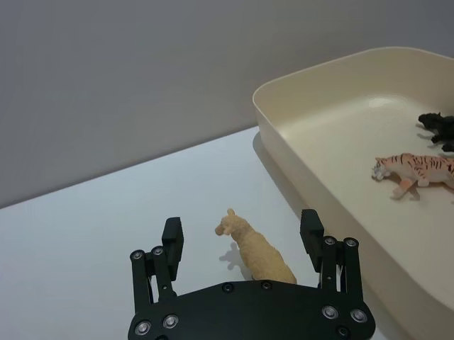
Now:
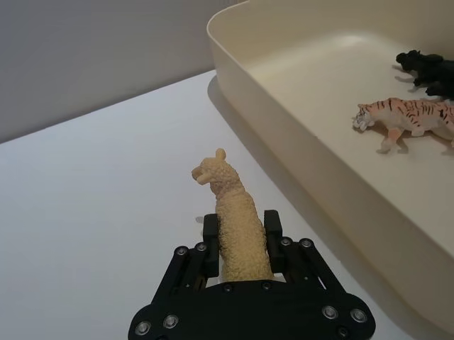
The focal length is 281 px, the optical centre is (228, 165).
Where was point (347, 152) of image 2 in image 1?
[364, 197]
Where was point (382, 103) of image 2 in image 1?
[396, 157]
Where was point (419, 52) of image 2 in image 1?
[439, 113]
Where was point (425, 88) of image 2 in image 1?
[441, 145]
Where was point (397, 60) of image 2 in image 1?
[419, 120]
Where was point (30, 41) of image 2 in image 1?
[130, 109]
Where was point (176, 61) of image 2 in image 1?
[229, 120]
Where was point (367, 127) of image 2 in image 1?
[384, 177]
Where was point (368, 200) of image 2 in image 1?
[356, 231]
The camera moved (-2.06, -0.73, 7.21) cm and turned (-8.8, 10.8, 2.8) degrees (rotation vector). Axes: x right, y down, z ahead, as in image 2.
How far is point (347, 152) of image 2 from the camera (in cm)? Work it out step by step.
In image 1: (364, 197)
Lens distortion: small
Without the rotation = (364, 197) rotated by (8.8, -10.8, -2.8) degrees = (303, 148)
Shift in x = 303 - 347 = -44 px
Pixels from centre = 303 - 228 = 75 px
Depth = (focal length · move right - pixels from centre · move ahead) / shift = (281 · (-2.06) - 75 · 7.21) / (-44) = (-578.86 - 540.75) / (-44) = -1119.61 / (-44) = 25.4 cm
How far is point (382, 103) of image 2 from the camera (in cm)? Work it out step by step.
In image 1: (396, 157)
Lens distortion: small
Without the rotation = (396, 157) rotated by (8.8, -10.8, -2.8) degrees = (331, 109)
Shift in x = 331 - 382 = -51 px
Pixels from centre = 331 - 228 = 103 px
Depth = (focal length · move right - pixels from centre · move ahead) / shift = (281 · (-2.06) - 103 · 7.21) / (-51) = (-578.86 - 742.63) / (-51) = -1321.49 / (-51) = 25.9 cm
